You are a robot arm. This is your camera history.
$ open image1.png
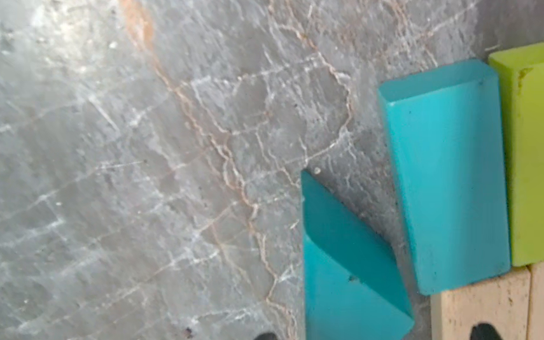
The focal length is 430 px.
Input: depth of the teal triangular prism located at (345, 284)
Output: About 10.4 centimetres
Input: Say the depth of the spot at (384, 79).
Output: About 11.1 centimetres
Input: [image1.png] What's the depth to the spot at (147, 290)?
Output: About 14.3 centimetres
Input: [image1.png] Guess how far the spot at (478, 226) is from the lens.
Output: About 11.3 centimetres
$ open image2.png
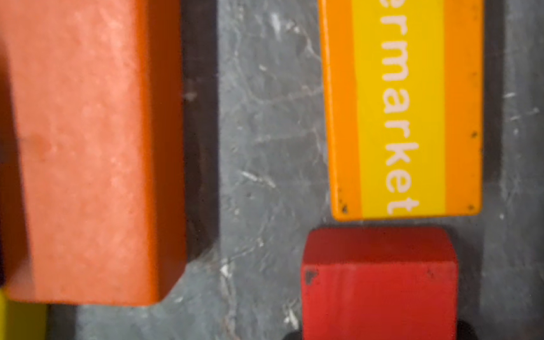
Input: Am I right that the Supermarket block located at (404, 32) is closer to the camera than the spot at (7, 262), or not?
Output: Yes
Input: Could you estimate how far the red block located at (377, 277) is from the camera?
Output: About 7.9 centimetres
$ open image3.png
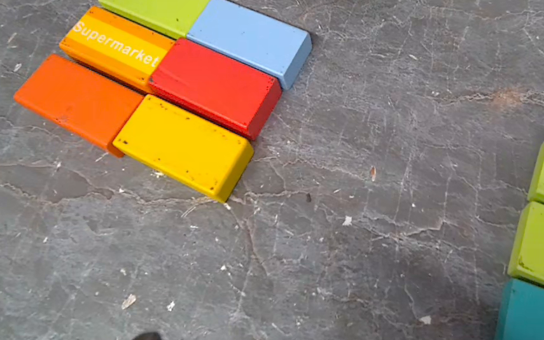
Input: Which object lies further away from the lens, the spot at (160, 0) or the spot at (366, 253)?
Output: The spot at (160, 0)
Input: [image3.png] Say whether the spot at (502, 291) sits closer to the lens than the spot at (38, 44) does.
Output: Yes
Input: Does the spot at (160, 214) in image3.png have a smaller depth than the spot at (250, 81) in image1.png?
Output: No
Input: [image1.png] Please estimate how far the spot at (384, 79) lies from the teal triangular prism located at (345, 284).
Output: About 5.0 centimetres
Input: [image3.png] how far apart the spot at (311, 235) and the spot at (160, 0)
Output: About 15.0 centimetres
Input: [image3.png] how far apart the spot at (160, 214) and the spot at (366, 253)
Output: About 10.0 centimetres
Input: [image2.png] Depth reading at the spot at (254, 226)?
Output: About 9.8 centimetres
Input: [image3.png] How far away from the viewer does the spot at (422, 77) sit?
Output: About 21.7 centimetres
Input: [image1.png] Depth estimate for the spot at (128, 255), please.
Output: About 13.7 centimetres
